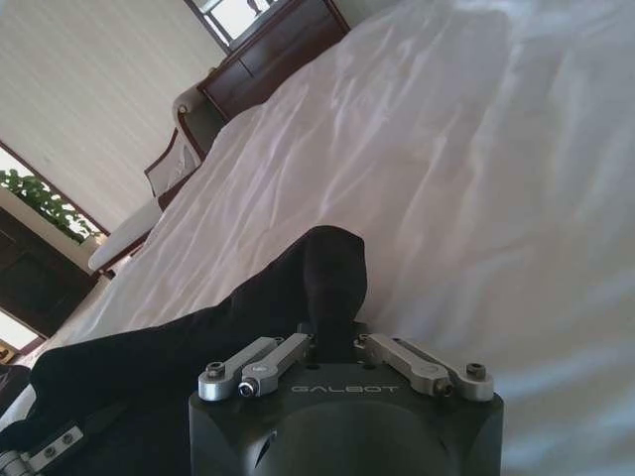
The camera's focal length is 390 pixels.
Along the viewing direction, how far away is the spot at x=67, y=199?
~4046 millimetres

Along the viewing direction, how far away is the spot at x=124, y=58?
~3298 millimetres

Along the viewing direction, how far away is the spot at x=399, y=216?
~326 millimetres

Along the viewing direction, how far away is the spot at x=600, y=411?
~153 millimetres

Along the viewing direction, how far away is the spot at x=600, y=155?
~237 millimetres

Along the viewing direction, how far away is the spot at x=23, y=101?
~3513 millimetres

